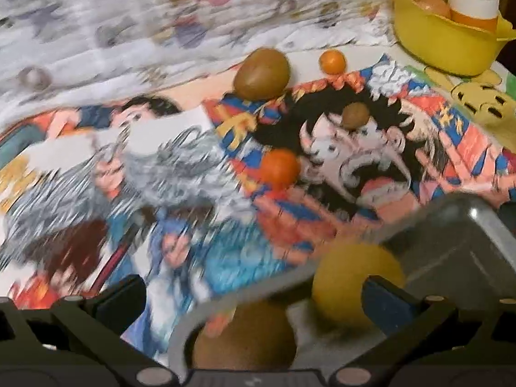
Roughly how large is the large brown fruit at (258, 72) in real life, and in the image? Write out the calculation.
Actual size: about 5.4 cm
Edges: (242, 63), (285, 89)
Size in pixels = sqrt((285 - 242)^2 + (89 - 63)^2) = 50 px
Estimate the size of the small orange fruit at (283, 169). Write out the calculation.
Actual size: about 3.4 cm
Edges: (259, 169), (300, 169)
Size in pixels = 300 - 259 = 41 px
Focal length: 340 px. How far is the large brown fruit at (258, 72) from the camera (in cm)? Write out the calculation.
Depth = focal length * actual size / size in pixels = 340 * 5.4 / 50 = 36.7 cm
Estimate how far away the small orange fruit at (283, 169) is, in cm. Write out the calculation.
Depth = focal length * actual size / size in pixels = 340 * 3.4 / 41 = 28.2 cm
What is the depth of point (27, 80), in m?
0.288
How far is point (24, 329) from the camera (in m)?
0.068
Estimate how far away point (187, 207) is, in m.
0.280
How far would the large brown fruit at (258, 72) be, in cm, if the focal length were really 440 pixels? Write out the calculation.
Depth = focal length * actual size / size in pixels = 440 * 5.4 / 50 = 47.5 cm
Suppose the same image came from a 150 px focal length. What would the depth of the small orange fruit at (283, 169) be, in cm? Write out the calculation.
Depth = focal length * actual size / size in pixels = 150 * 3.4 / 41 = 12.4 cm
